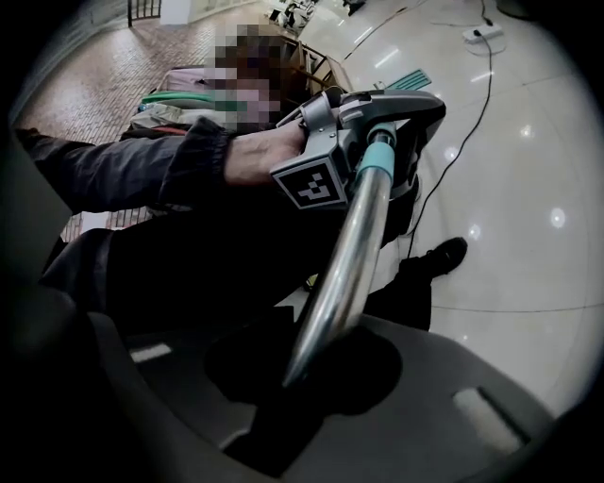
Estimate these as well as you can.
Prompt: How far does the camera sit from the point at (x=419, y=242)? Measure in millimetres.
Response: Somewhere near 478 millimeters.

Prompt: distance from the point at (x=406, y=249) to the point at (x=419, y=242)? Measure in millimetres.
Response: Estimated: 61 millimeters.

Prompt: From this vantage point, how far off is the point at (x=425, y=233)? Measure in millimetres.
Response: Depth: 462 millimeters.

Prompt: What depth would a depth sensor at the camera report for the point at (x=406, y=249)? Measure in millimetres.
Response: 519 millimeters from the camera.

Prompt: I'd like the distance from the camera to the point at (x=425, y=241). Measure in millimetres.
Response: Roughly 460 millimeters.

